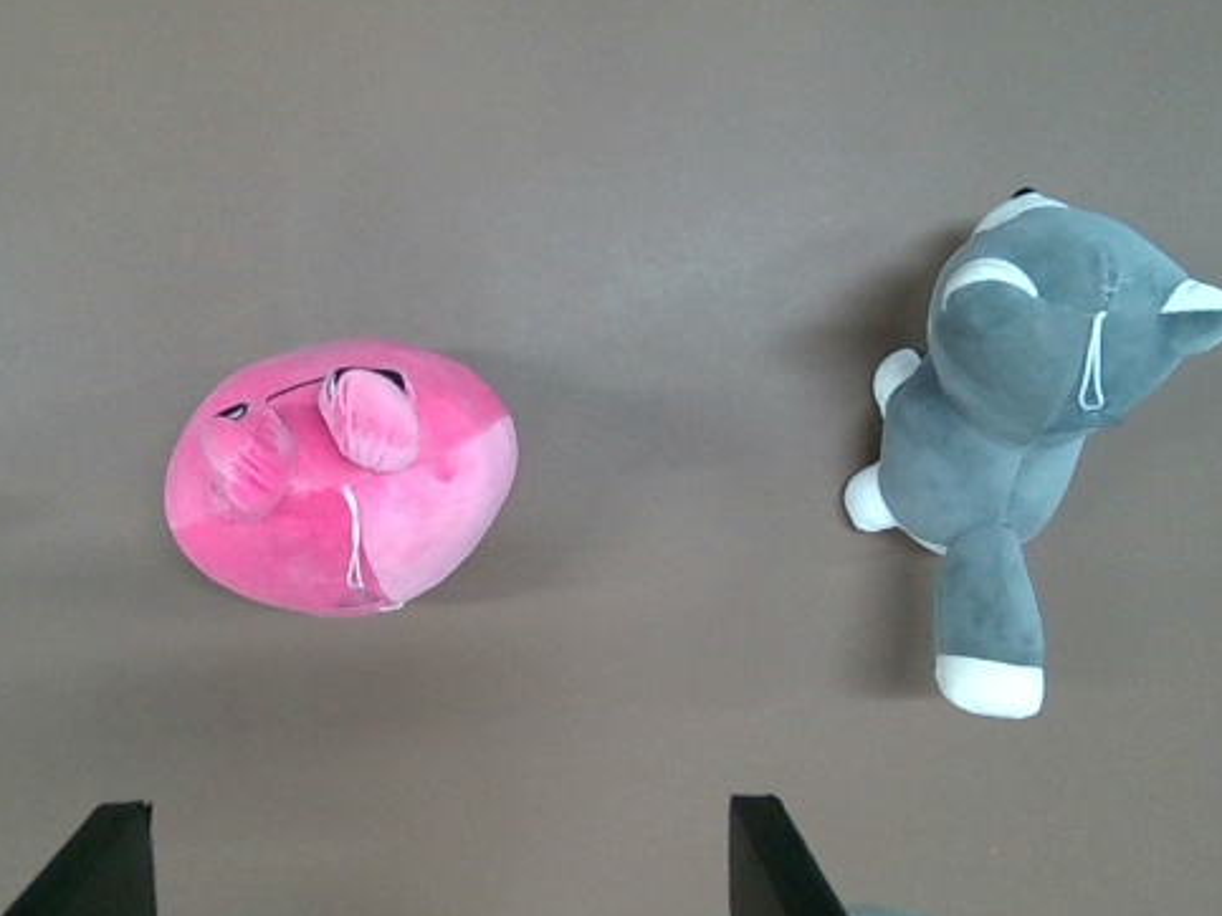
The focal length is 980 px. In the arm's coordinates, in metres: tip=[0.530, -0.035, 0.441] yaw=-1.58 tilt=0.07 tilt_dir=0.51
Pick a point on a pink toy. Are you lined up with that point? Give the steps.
Pink toy: at (340, 474)
Going straight down, the gripper lands at: (508, 515)
Error right in the image ≈ -0.071 m
Error up in the image ≈ 0.038 m
Image right, in the arm's axes = (cos(yaw), sin(yaw)) = (cos(-1.58), sin(-1.58)) = (-0.009, -1.000)
Image up, in the arm's axes = (-sin(yaw), cos(yaw)) = (1.000, -0.009)
Move = error right · image right + error up · image up = -0.071 · (-0.009, -1.000) + 0.038 · (1.000, -0.009) = (0.039, 0.071) m
Goal = tip + move = (0.530, -0.035) + (0.039, 0.071) = (0.569, 0.036) m
Distance to move = √(0.039² + 0.071²) = 0.081 m
Lined up (within 0.02 m)? 0.081 ≥ 0.02, so no
